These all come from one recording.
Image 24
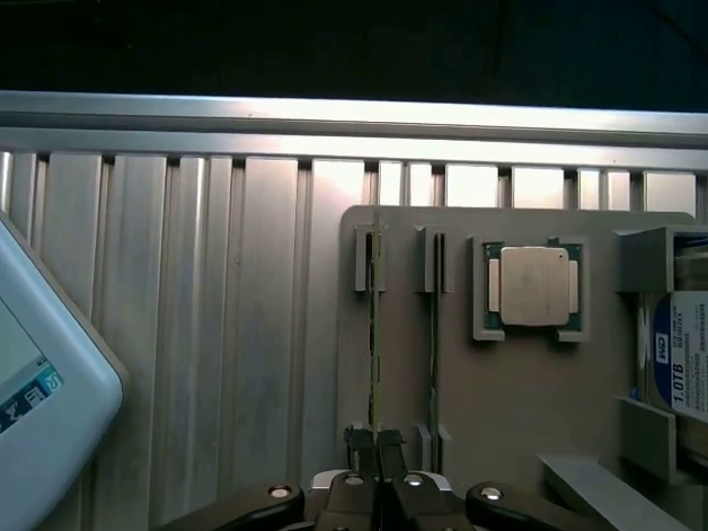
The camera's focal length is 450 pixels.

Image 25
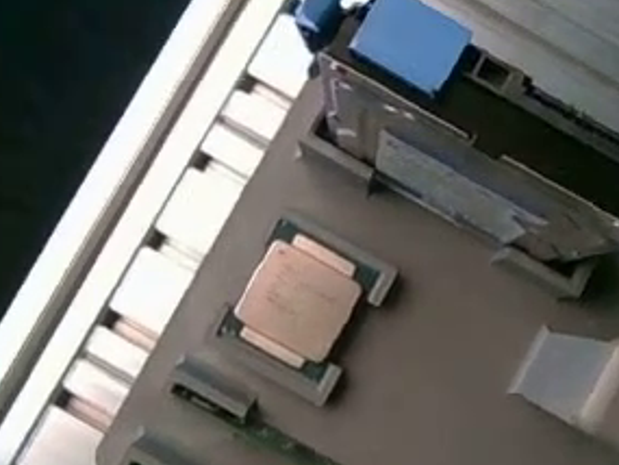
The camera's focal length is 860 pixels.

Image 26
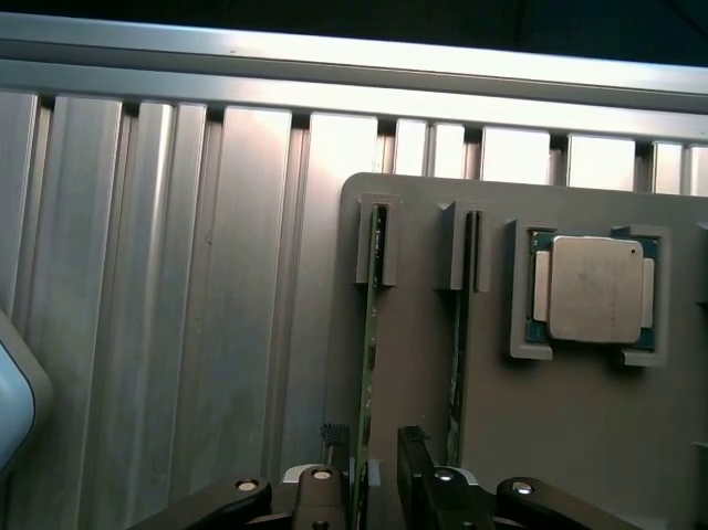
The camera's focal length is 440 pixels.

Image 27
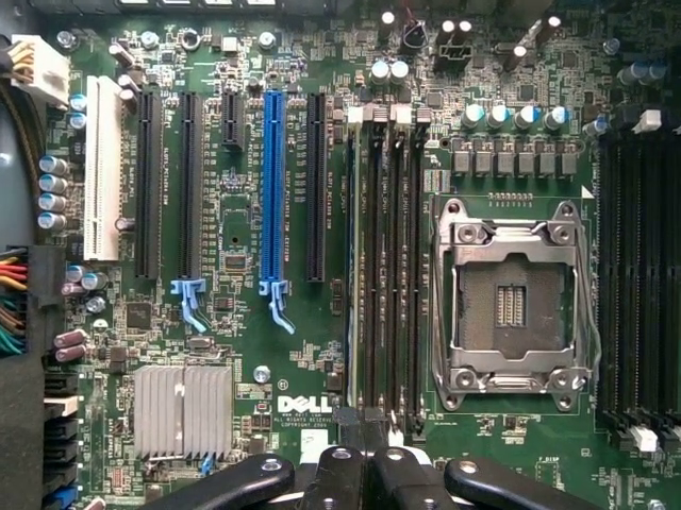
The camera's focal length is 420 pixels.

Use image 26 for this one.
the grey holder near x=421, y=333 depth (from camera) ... 7.4 inches
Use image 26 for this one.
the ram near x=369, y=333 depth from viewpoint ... 6.9 inches
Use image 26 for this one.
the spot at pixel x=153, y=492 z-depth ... 7.6 inches
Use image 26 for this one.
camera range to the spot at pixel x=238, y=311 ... 7.8 inches
